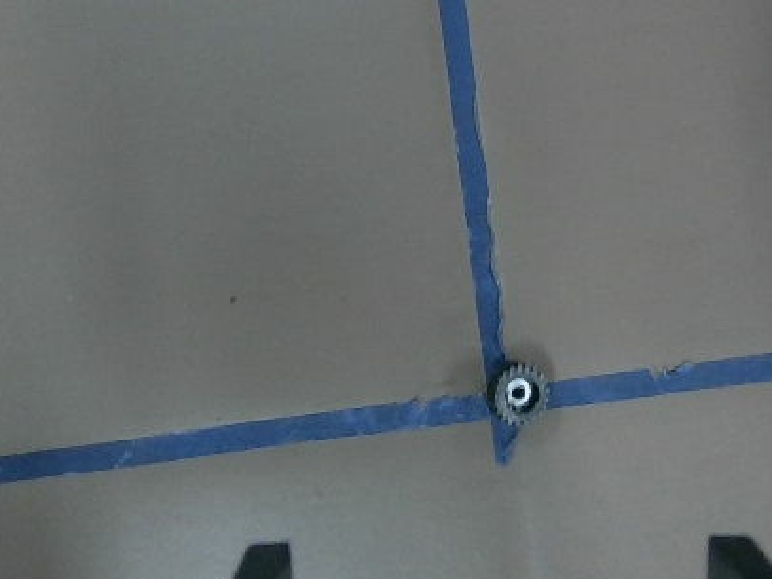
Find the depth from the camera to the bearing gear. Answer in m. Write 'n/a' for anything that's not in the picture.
0.319 meters
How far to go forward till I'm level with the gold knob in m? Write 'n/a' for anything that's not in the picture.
n/a
